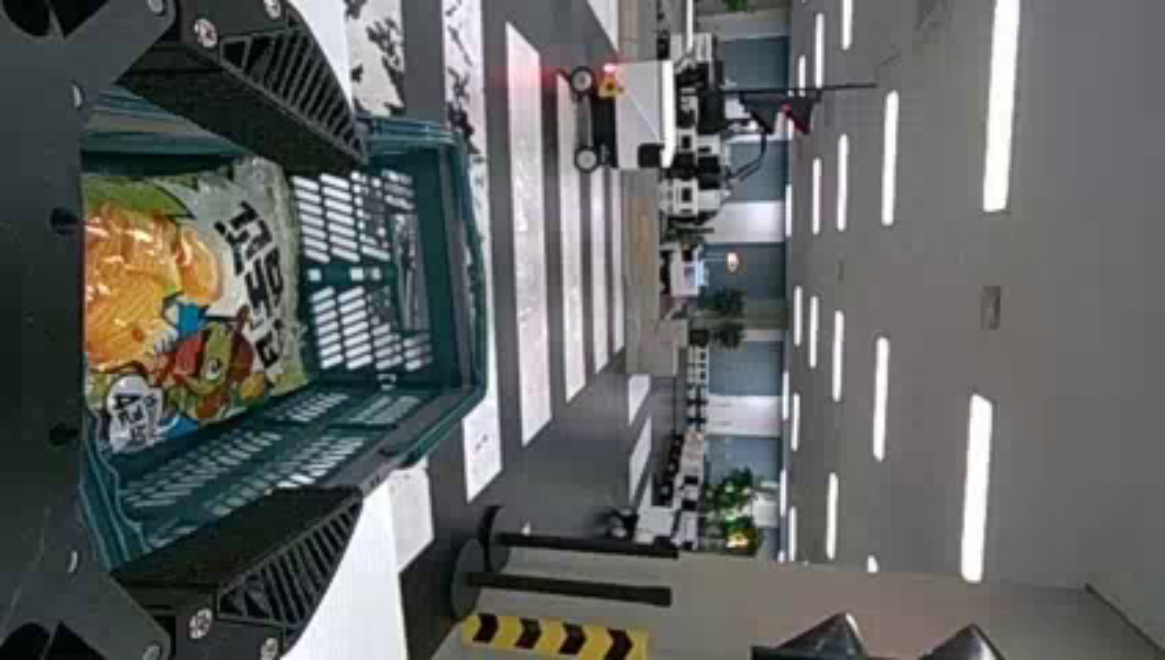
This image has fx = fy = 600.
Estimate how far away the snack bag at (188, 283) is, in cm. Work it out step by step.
Physical span: about 14.5 cm
Edge pixels: (183, 178), (197, 428)
Span in pixels = sqrt((197 - 183)^2 + (428 - 178)^2) = 250 px
Depth = focal length * physical span / span in pixels = 600 * 14.5 / 250 = 34.8 cm
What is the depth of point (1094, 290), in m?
2.624
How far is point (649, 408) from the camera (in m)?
8.681
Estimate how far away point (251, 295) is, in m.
0.370
